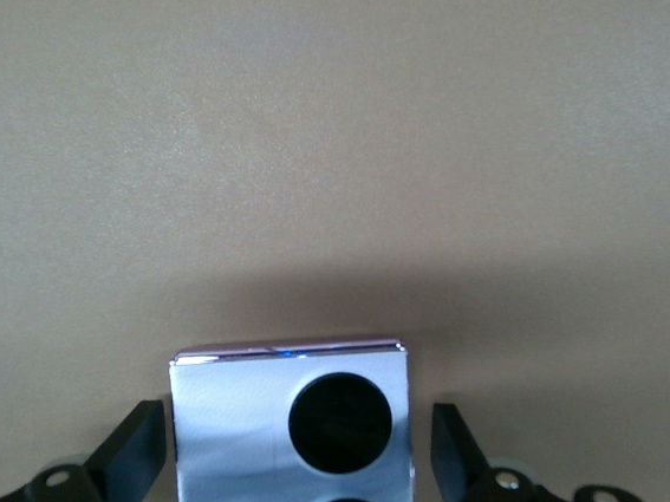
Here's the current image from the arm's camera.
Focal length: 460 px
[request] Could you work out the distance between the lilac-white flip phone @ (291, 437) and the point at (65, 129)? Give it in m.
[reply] Estimated: 0.126 m.
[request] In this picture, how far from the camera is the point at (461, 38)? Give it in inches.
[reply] Around 6.2 in.
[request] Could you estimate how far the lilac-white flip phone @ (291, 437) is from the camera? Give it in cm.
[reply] It's about 14.3 cm away.
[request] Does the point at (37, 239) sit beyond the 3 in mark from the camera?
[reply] yes
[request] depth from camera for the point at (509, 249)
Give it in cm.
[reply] I'd say 16.1 cm.
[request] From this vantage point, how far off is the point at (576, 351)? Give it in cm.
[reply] I'd say 16.3 cm.
